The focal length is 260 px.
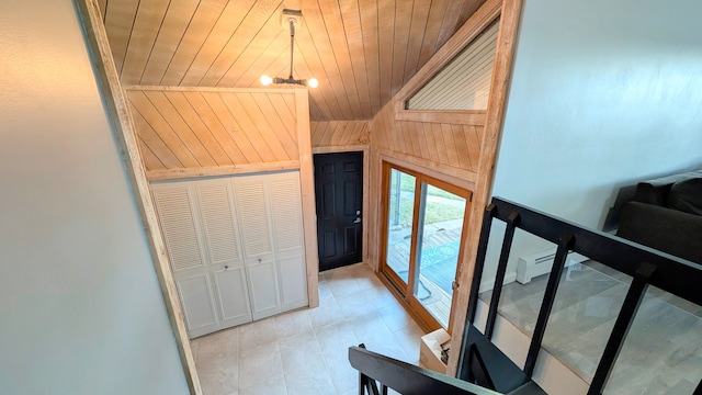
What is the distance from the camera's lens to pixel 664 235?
1.98m

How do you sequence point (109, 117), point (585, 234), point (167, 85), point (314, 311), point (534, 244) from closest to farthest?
point (109, 117)
point (585, 234)
point (534, 244)
point (167, 85)
point (314, 311)

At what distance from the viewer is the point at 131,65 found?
2.11m

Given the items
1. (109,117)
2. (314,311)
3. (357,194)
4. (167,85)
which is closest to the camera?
(109,117)

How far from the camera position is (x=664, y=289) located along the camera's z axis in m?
0.98

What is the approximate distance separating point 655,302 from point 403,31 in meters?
2.47

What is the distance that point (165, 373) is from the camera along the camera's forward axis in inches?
45.6

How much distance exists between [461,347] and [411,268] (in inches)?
59.7

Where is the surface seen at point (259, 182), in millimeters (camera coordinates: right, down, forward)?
(-1052, -170, 2967)

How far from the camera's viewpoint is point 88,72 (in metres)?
0.91

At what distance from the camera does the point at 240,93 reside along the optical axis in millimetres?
2639

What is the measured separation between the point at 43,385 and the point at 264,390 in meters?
2.62

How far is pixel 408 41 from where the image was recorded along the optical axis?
2301 millimetres

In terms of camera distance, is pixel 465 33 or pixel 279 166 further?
pixel 279 166

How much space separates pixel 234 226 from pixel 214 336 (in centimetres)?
144

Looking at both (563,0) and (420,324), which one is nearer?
(563,0)

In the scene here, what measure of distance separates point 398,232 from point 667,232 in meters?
2.61

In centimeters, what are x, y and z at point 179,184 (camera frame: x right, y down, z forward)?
(-178, -13, 268)

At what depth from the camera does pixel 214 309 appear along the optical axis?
10.4 feet

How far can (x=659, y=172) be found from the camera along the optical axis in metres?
2.42

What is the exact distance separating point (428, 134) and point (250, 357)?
10.4 feet

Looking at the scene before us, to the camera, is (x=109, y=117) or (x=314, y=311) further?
(x=314, y=311)

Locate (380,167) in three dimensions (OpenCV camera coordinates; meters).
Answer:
(0.43, -0.45, 3.84)
